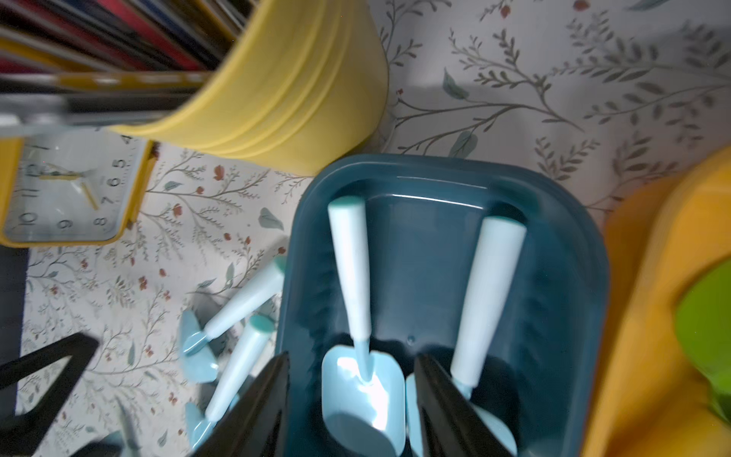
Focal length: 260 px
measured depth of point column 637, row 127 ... 6.1 inches
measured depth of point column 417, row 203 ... 7.4 inches
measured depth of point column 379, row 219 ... 7.6 inches
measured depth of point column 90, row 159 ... 10.2 inches
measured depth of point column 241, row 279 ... 10.2 inches
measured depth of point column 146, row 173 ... 11.9 inches
